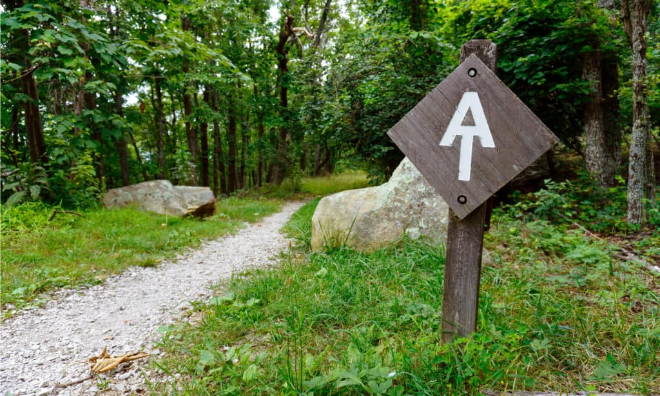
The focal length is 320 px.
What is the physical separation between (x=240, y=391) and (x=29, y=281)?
3190 mm

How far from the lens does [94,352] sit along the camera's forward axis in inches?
94.7

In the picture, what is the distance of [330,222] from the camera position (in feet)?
15.1

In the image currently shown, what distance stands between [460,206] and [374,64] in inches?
258

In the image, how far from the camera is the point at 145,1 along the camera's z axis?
6477 mm

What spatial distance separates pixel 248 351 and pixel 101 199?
7.56 metres

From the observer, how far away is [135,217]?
20.9 feet

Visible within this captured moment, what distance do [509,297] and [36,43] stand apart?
7.75 m

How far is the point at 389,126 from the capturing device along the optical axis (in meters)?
7.84

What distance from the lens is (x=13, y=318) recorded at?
9.32 ft

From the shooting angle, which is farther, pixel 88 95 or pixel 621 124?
pixel 88 95

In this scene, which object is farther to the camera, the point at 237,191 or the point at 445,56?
the point at 237,191

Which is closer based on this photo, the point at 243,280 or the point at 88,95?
the point at 243,280

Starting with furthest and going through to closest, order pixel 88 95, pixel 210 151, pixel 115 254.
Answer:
pixel 210 151
pixel 88 95
pixel 115 254

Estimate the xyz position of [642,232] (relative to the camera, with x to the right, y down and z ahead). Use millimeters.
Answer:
(4487, 495, 4555)

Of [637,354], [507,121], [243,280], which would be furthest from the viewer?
[243,280]

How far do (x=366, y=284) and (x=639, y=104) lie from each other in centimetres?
486

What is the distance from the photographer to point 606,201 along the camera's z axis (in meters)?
5.65

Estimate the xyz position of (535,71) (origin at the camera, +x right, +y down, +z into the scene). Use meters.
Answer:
(3.95, -2.42, 6.09)

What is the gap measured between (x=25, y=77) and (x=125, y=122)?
7.18 ft

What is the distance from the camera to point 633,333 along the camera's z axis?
6.79ft

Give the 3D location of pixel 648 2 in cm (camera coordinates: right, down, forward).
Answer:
(439, -269, 438)

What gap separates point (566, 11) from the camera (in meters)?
5.64
